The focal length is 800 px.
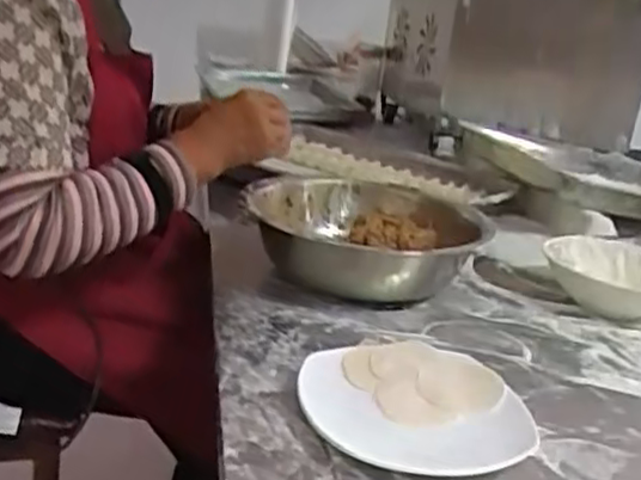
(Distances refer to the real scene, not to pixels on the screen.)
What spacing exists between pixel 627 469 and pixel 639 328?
310mm

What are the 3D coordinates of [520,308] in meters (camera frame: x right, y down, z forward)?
(0.226, 0.078, 0.900)

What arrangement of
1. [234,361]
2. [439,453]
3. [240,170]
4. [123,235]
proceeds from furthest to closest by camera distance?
[240,170]
[123,235]
[234,361]
[439,453]

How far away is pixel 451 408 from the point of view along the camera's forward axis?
63.8 centimetres

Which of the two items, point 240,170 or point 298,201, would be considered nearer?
point 298,201

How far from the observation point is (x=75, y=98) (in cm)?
80.0

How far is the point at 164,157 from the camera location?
821 mm

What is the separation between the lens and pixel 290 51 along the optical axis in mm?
2053

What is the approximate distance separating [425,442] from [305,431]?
0.294 feet

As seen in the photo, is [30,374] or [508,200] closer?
[30,374]

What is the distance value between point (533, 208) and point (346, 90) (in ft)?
3.69

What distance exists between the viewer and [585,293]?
35.76 inches

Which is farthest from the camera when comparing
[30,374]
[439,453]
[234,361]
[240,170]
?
[240,170]

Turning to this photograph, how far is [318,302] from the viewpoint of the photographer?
2.733 feet

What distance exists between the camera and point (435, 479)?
55.8cm

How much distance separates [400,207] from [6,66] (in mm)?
512

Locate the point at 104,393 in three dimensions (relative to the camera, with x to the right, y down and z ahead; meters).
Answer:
(-0.250, 0.178, 0.922)

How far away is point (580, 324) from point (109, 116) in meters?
0.56

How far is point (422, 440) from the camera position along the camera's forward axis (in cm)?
58.7

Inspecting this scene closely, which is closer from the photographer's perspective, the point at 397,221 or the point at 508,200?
the point at 397,221

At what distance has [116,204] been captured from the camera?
2.475ft

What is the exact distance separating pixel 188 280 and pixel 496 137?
0.71 m

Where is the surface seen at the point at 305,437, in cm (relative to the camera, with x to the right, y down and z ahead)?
(-1.1, 14.8, 59.6)
